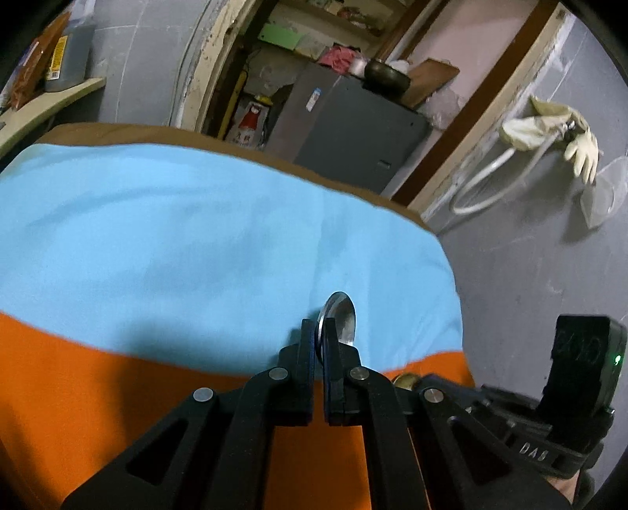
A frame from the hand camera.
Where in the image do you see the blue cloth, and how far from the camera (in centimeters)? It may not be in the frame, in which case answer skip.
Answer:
(177,243), 11.5 cm
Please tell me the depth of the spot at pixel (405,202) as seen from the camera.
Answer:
About 77.7 cm
